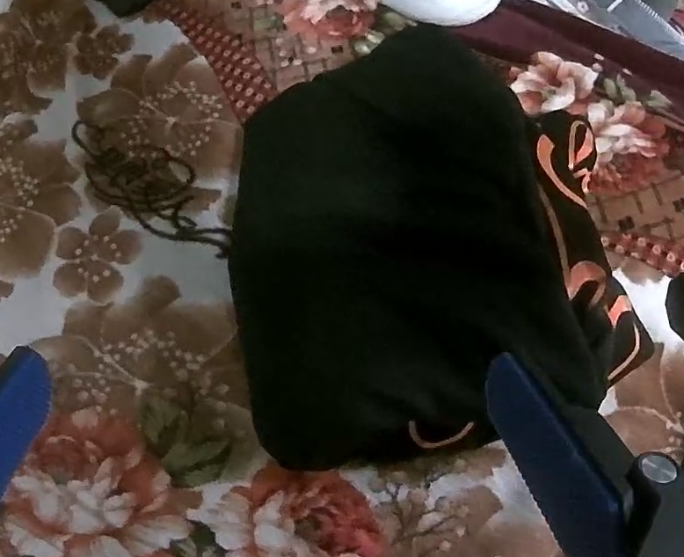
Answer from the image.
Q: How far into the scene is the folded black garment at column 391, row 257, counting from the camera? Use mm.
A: That's 334 millimeters.
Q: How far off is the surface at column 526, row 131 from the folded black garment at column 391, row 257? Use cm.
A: About 14.9 centimeters.
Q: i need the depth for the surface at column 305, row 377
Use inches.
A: It's roughly 12.7 inches from the lens.
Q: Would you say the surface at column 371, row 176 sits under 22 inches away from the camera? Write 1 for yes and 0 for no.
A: 1
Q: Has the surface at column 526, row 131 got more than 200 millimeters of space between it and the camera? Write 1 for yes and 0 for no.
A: 1
